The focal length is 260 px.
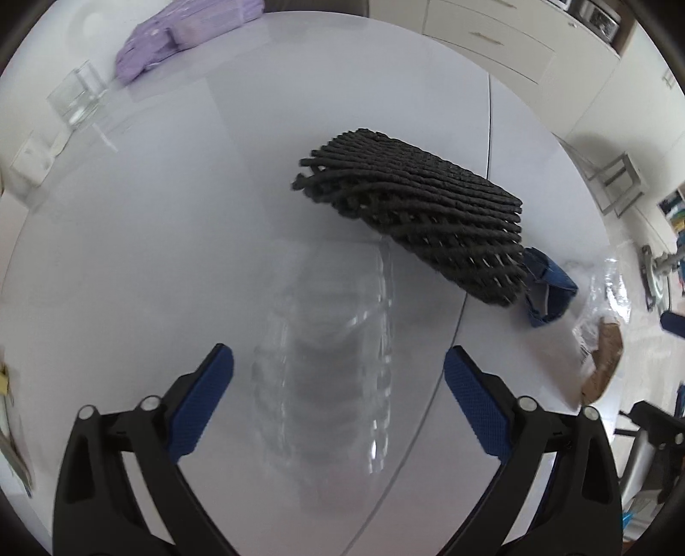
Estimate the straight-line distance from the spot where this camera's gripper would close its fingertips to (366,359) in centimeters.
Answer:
2.6

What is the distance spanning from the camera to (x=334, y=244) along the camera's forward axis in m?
0.167

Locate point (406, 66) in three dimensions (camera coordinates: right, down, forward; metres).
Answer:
(0.085, -0.259, 0.235)

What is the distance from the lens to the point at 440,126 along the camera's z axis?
7.90 inches

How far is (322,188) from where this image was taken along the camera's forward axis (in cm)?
11.0

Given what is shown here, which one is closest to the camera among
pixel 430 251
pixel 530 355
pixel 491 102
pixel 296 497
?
pixel 430 251

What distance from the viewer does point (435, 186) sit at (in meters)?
0.117

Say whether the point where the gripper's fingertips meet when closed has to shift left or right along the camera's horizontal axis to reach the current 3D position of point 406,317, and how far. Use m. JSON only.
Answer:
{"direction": "right", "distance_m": 0.041}

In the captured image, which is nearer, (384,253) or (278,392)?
(278,392)

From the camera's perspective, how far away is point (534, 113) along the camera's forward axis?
0.723ft

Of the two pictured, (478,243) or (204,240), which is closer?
(478,243)

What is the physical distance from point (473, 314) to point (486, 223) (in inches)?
2.60

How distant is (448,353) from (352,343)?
5.9 cm

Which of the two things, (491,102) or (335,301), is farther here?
(491,102)

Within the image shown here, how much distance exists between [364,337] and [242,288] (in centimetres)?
8.2

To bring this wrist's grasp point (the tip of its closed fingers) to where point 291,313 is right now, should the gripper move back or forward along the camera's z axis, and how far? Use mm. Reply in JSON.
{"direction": "forward", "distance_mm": 25}

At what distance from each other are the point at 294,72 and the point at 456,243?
276 mm

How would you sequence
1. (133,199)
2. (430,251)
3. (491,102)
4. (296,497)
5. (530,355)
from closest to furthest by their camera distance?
(430,251) → (296,497) → (530,355) → (133,199) → (491,102)

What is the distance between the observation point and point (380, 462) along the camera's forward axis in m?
0.129

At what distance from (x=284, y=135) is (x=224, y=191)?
0.071 metres

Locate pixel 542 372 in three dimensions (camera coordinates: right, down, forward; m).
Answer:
(0.148, 0.067, 0.139)

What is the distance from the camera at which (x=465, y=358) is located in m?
0.095

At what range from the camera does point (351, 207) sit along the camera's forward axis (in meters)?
0.106

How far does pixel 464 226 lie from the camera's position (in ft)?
0.345

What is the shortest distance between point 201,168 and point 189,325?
0.133m

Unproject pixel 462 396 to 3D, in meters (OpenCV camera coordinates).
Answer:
(0.051, 0.047, 0.091)

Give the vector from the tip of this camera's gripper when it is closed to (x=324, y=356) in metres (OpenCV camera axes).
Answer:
(-0.007, 0.010, 0.018)
